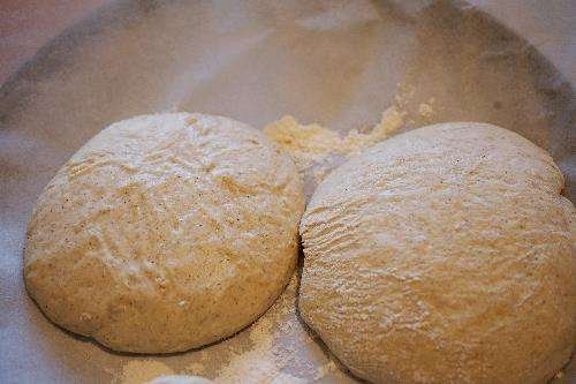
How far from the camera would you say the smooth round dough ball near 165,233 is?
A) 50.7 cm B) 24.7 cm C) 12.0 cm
A
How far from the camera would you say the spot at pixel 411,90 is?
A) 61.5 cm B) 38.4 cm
A
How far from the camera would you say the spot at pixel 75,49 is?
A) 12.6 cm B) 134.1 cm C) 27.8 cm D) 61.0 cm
D
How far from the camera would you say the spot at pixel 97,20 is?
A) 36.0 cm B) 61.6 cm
B
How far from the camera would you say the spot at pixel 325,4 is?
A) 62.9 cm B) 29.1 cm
A
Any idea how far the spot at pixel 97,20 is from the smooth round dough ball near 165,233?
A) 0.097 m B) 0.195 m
B
